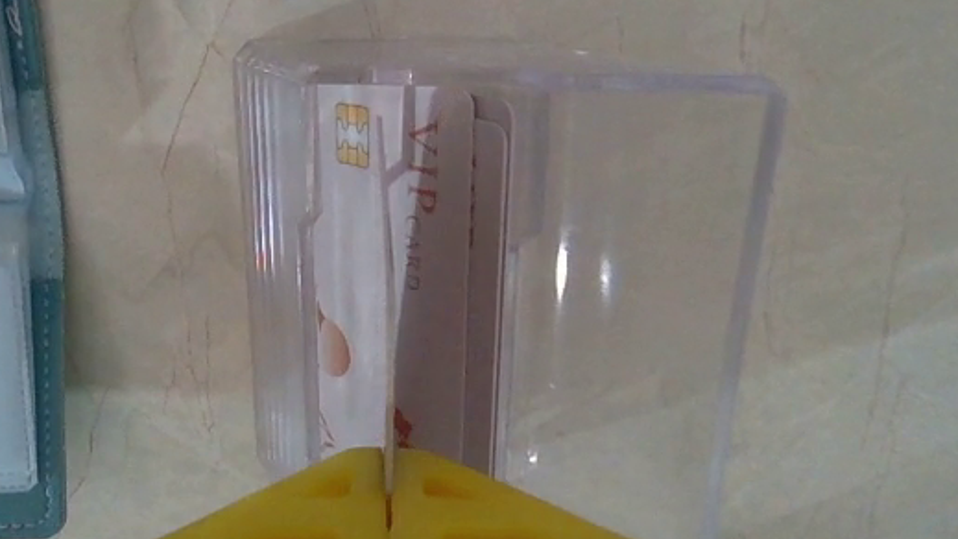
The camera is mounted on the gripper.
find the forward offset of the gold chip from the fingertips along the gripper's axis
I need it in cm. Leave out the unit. 3.6
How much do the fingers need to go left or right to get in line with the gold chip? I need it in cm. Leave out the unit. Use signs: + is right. -0.6
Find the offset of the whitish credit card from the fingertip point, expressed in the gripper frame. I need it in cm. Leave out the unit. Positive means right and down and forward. [0.1, -0.9, 2.9]
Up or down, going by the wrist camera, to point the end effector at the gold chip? up
